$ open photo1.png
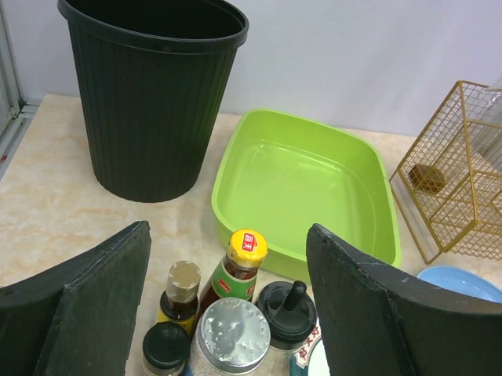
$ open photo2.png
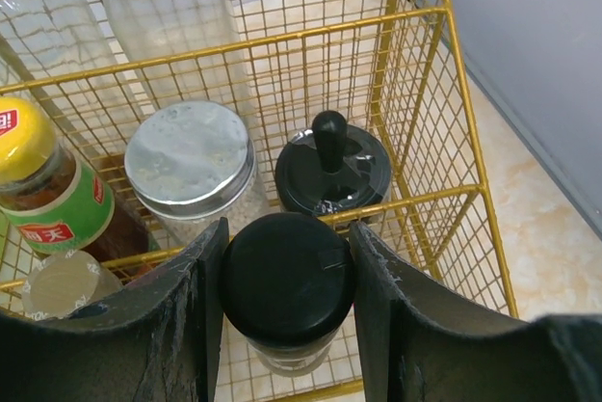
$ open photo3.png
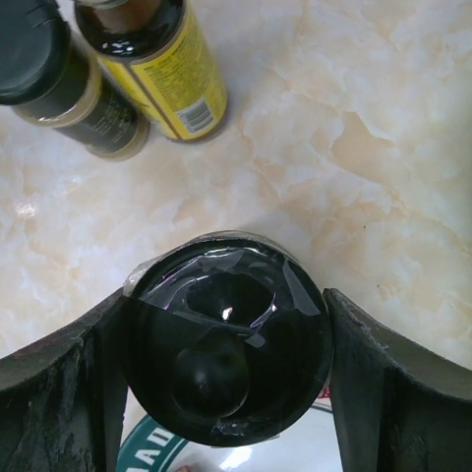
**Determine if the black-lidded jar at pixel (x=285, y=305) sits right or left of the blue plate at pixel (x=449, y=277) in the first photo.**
left

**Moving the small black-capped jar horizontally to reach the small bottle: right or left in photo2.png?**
left

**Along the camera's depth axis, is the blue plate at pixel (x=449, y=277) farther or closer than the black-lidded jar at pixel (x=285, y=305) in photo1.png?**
farther

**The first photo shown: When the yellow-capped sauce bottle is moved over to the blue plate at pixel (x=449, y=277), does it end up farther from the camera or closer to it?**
farther

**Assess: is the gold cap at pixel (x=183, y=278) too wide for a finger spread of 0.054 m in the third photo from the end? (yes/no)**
no

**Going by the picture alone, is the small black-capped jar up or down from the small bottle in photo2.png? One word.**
down

